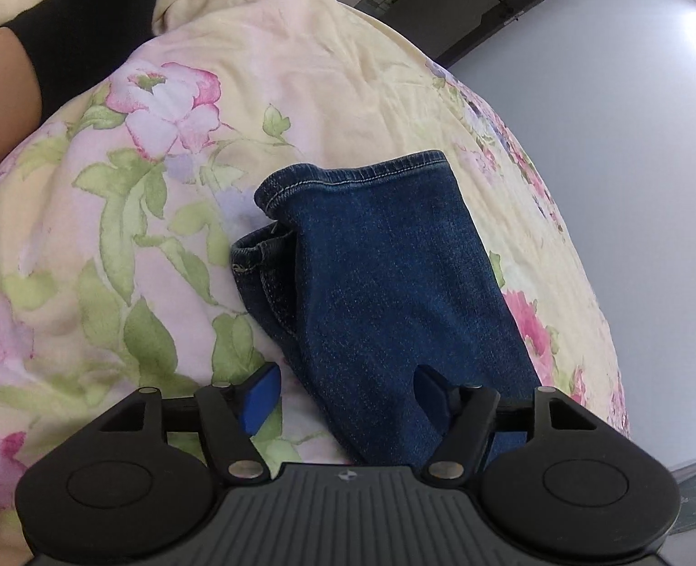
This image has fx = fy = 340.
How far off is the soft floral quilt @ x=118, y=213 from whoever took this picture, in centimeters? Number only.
10.4

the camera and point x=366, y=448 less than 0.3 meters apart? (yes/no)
yes

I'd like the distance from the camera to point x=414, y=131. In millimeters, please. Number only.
338

